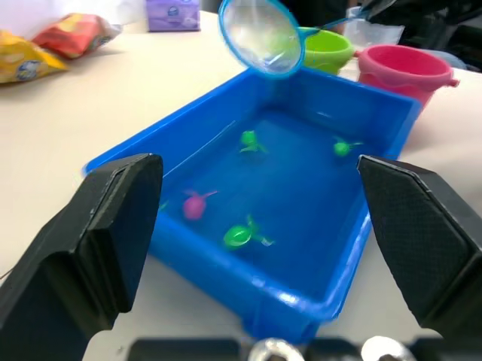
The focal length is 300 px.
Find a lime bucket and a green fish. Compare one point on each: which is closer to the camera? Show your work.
Lime bucket: pixel (328, 56), depth ≈ 37.5 cm
Green fish: pixel (248, 138), depth ≈ 33.4 cm
Compare the depths: 33.4 < 37.5
Answer: green fish
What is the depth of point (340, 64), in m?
0.387
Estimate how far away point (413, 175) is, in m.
0.071
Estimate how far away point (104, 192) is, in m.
0.065
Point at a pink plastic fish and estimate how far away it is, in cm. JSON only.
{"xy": [194, 204], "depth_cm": 25.2}
